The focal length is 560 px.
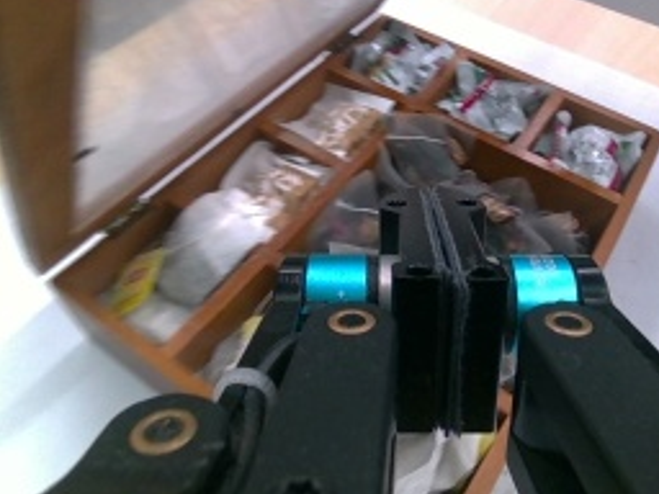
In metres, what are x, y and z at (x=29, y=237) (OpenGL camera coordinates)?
(-0.105, 0.003, -0.207)

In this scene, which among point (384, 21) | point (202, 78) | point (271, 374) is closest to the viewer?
point (271, 374)

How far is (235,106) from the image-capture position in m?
0.281

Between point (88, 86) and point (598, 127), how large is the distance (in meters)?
0.272

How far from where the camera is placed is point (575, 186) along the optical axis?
0.274 meters

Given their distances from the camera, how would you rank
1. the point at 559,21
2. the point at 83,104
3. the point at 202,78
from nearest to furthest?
the point at 83,104 < the point at 202,78 < the point at 559,21

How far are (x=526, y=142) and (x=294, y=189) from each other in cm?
12.6

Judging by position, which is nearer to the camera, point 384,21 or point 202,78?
point 202,78

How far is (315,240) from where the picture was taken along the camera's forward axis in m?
0.265

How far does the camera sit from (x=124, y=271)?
26.6 centimetres

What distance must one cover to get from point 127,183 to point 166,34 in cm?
8.6

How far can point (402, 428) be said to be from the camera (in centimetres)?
9.1

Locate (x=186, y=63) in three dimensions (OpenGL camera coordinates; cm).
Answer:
(-4.9, 6.4, -19.7)

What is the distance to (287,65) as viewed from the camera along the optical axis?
30.1cm

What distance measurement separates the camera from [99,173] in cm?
20.7

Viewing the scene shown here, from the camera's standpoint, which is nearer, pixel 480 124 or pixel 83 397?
pixel 83 397

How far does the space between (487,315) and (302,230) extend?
183mm

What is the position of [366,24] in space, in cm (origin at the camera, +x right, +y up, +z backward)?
(2.5, 14.6, -36.1)

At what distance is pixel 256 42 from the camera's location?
23.9 cm

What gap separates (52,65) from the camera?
0.134 meters

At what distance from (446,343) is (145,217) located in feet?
0.692

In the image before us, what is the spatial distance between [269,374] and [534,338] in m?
0.036
